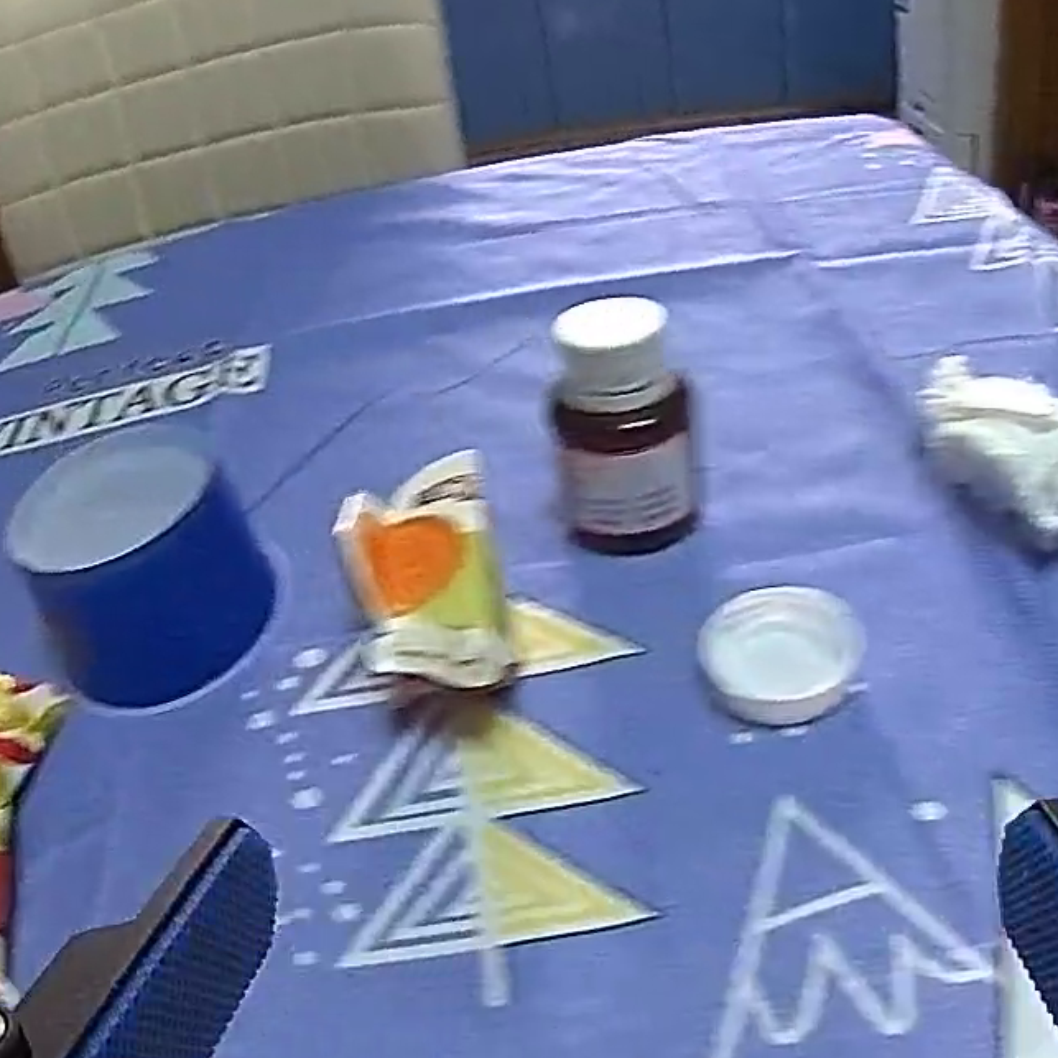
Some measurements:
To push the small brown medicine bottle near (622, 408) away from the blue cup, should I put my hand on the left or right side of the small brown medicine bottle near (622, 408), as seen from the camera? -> Left.
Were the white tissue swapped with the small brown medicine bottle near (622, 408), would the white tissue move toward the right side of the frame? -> No.
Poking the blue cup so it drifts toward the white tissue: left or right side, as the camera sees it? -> Left.
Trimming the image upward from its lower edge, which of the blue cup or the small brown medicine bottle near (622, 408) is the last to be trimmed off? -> The small brown medicine bottle.
